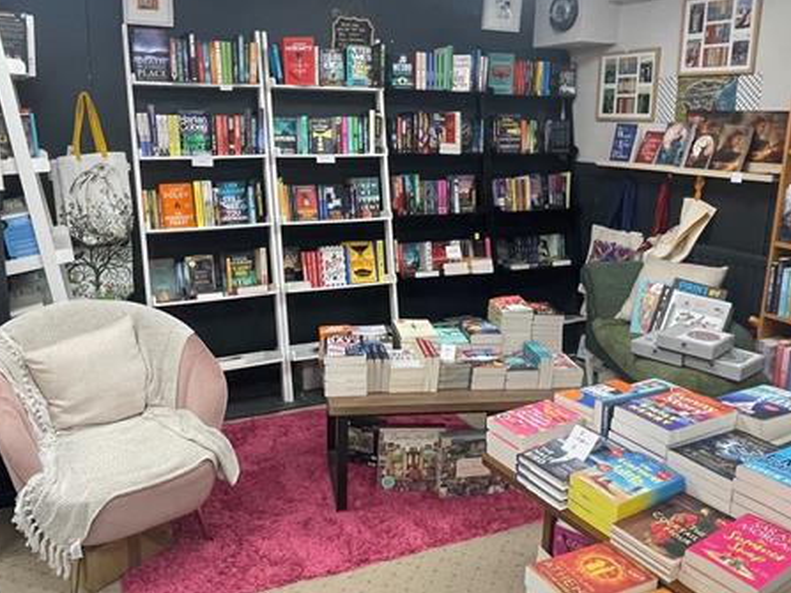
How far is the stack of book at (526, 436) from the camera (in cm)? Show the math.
Opposite edges: (487, 455), (559, 404)
Actual size: about 26.2 cm
Size in pixels = sqrt((559 - 487)^2 + (455 - 404)^2) = 88 px
Focal length: about 680 px
Distance = focal length * actual size / size in pixels = 680 * 26.2 / 88 = 202.5 cm
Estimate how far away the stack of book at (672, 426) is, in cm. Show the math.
Opposite edges: (616, 441), (725, 404)
Actual size: about 31.5 cm
Size in pixels = sqrt((725 - 616)^2 + (441 - 404)^2) = 115 px
Distance = focal length * actual size / size in pixels = 680 * 31.5 / 115 = 186.3 cm
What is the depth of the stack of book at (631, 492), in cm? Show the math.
Opposite edges: (652, 457), (586, 523)
Actual size: about 23.1 cm
Size in pixels = sqrt((652 - 586)^2 + (523 - 457)^2) = 93 px
Distance = focal length * actual size / size in pixels = 680 * 23.1 / 93 = 168.9 cm
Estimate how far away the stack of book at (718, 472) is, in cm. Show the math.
Opposite edges: (742, 432), (695, 499)
Actual size: about 20.8 cm
Size in pixels = sqrt((742 - 695)^2 + (499 - 432)^2) = 82 px
Distance = focal length * actual size / size in pixels = 680 * 20.8 / 82 = 172.5 cm
